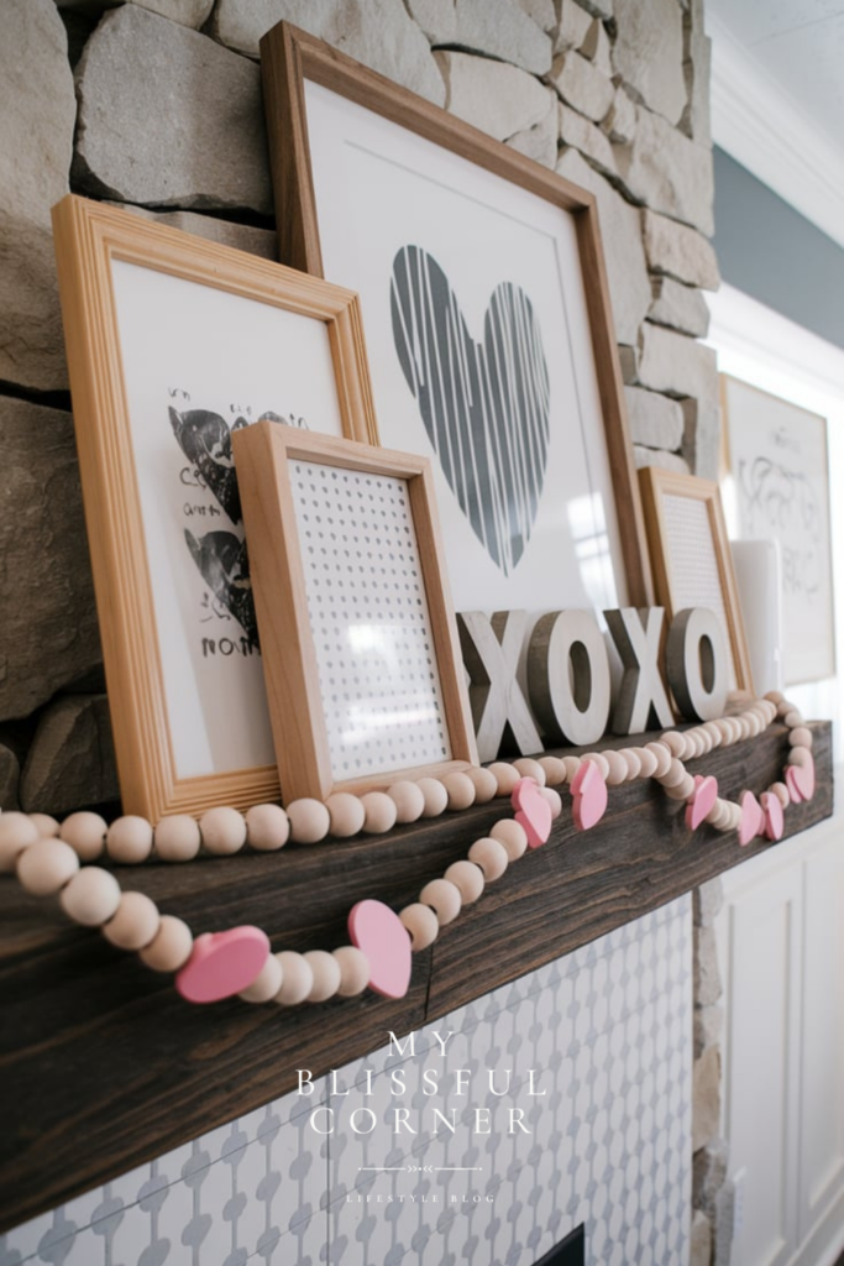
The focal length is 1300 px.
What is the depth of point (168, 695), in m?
0.775
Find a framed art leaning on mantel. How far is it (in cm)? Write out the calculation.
Location: (179, 479)
Edge pixels: (185, 807), (190, 235)
Apparent span = √((190 - 185)² + (807 - 235)²) = 572 px
Physical span ≈ 35.3 cm
Distance from the camera = focal length · physical span / apparent span = 1300 · 35.3 / 572 = 80.2 cm
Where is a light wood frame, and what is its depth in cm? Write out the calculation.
Location: (119, 474)
Edge pixels: (150, 819), (169, 230)
Apparent span = √((169 - 150)² + (819 - 230)²) = 589 px
Physical span ≈ 34.8 cm
Distance from the camera = focal length · physical span / apparent span = 1300 · 34.8 / 589 = 76.8 cm
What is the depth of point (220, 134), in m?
0.950
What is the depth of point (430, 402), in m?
1.067
